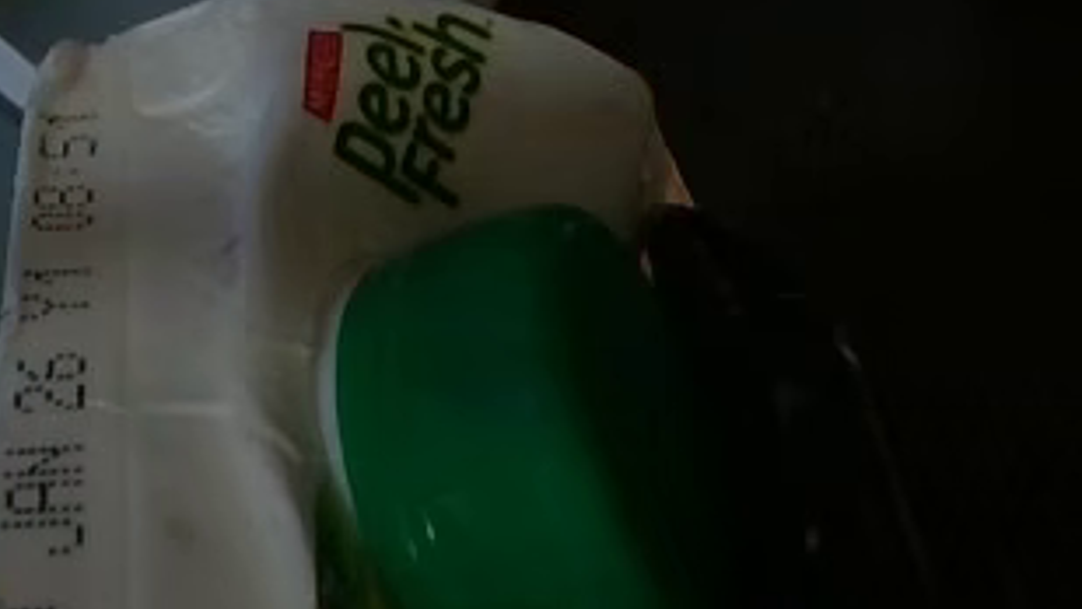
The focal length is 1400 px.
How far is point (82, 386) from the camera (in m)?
0.076
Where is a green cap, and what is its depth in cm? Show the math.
Location: (519, 439)
Edges: (363, 536), (697, 430)
Apparent span = √((697 - 363)² + (536 - 430)²) = 350 px
Physical span ≈ 1.8 cm
Distance = focal length · physical span / apparent span = 1400 · 1.8 / 350 = 7.2 cm
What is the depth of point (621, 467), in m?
0.066
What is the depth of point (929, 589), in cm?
6.6
